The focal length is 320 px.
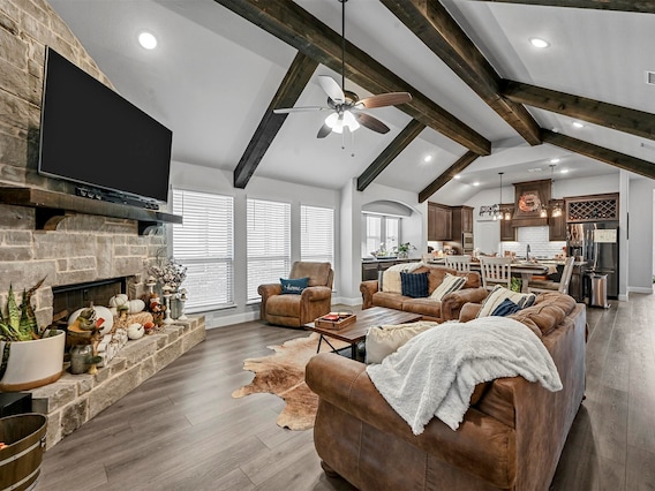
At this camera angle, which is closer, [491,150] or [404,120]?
[404,120]

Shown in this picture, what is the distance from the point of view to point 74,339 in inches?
104

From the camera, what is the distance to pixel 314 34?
3182 mm

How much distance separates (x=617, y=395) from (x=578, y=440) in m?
0.99

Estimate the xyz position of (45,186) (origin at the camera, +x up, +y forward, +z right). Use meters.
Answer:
(0.48, 2.68, -2.29)

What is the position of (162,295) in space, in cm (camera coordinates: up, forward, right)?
(-64, 418, -211)

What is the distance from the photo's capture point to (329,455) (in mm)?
1805

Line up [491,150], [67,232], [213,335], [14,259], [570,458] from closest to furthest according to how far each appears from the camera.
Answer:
[570,458] < [14,259] < [67,232] < [213,335] < [491,150]

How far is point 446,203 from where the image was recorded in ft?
31.9

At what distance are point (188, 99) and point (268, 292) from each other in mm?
2947

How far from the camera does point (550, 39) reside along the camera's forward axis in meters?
2.70

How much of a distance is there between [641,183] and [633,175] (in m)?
0.61

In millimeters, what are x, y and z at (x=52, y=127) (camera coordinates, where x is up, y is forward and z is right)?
(881, 2451, -2046)

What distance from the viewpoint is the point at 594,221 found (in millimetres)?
7593

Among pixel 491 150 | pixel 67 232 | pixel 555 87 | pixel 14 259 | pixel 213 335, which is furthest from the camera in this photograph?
pixel 491 150

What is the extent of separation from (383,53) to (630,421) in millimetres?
4074

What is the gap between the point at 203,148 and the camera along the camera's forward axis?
4.66m

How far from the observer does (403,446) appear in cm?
147

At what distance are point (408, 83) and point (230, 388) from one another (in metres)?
4.33

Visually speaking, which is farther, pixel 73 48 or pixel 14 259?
pixel 73 48

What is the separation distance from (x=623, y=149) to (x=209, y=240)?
6.84m

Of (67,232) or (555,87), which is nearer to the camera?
(67,232)

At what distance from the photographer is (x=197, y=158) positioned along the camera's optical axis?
4.82 m
